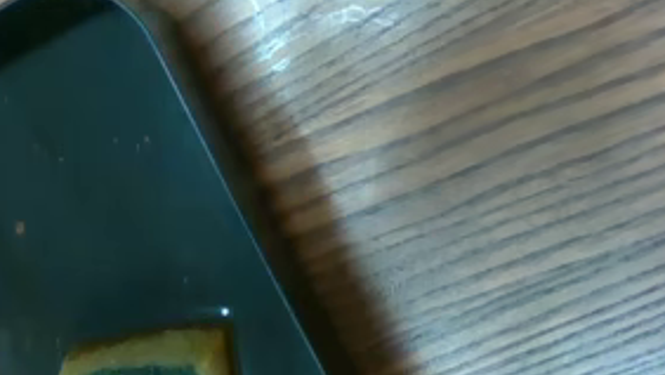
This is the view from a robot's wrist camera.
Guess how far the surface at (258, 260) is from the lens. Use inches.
9.5
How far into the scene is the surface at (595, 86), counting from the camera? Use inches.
8.6
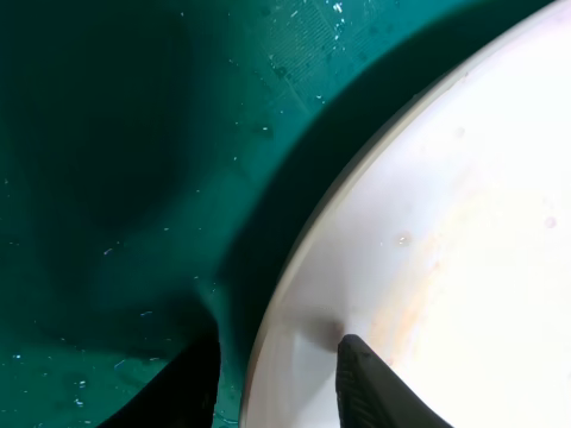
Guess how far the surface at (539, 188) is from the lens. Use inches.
3.8
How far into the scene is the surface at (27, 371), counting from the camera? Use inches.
3.4
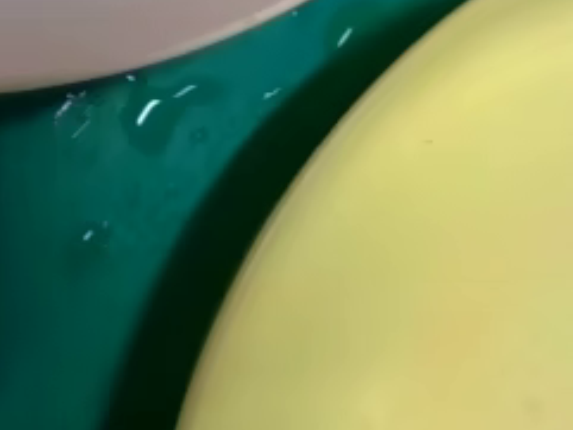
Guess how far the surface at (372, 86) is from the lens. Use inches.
4.7
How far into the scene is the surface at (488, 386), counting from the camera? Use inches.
5.1
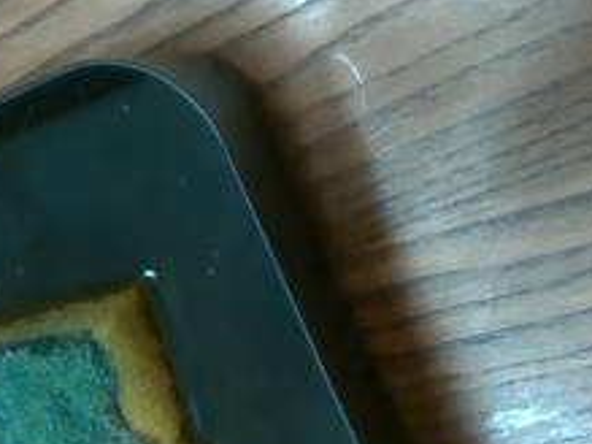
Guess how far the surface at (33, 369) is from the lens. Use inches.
8.7
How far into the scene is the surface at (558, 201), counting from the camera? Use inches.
8.0
